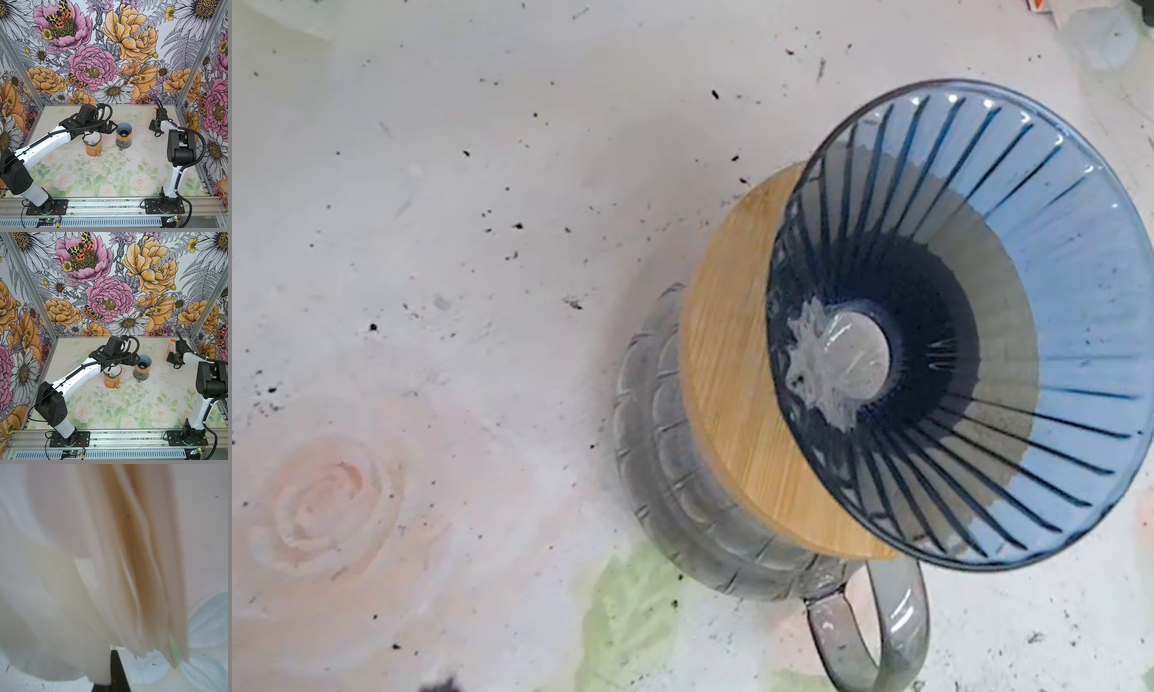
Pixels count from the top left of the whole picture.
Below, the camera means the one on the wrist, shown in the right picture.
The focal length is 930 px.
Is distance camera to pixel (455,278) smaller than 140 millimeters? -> nope
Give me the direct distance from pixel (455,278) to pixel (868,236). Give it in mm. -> 152
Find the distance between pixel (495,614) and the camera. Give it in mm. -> 320
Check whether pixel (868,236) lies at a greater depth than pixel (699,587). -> nope
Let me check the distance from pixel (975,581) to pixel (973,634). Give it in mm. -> 17
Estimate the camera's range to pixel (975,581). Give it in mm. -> 352
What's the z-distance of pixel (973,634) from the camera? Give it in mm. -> 347
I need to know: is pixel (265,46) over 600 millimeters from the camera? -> nope
